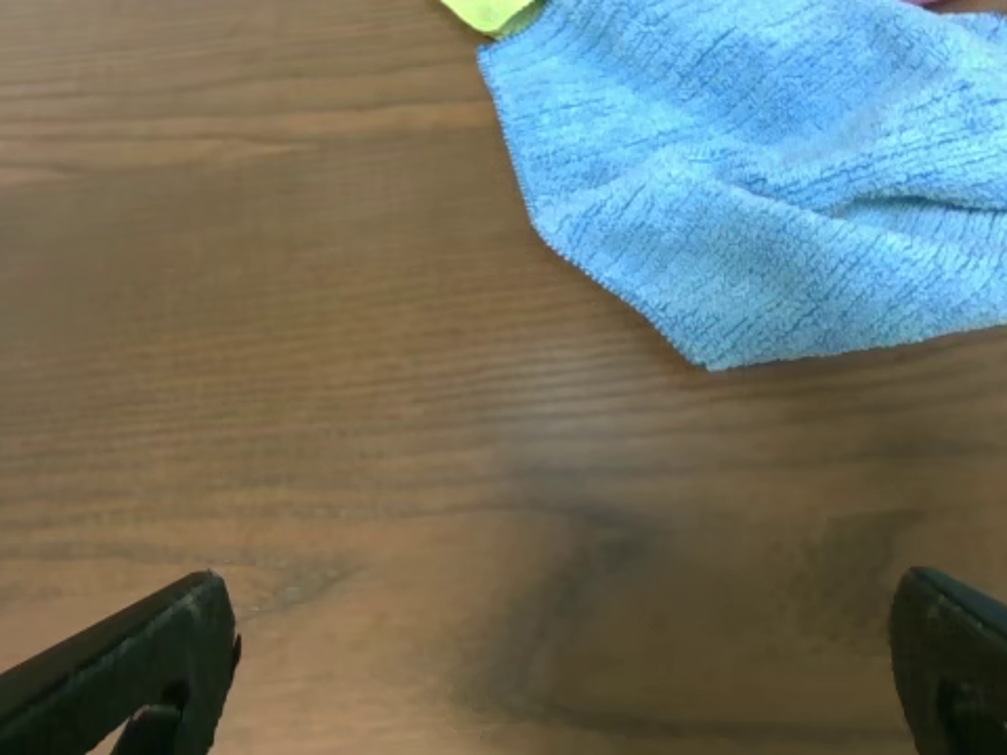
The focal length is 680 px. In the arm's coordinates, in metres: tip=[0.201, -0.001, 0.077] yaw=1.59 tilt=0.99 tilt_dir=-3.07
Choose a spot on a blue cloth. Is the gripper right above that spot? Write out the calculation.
Blue cloth: at (817, 168)
Spot straight below the gripper: (582, 703)
Error right in the image ≈ 0.078 m
Error up in the image ≈ 0.150 m
Image right, in the arm's axes = (cos(yaw), sin(yaw)) = (cos(1.59), sin(1.59)) = (-0.019, 1.000)
Image up, in the arm's axes = (-sin(yaw), cos(yaw)) = (-1.000, -0.019)
Move = error right · image right + error up · image up = 0.078 · (-0.019, 1.000) + 0.150 · (-1.000, -0.019) = (-0.151, 0.075) m
Target = tip + move = (0.201, -0.001) + (-0.151, 0.075) = (0.050, 0.074) m
Distance to move = √((-0.151)² + 0.075²) = 0.169 m
Lined up (within 0.02 m)? 0.169 ≥ 0.02, so no
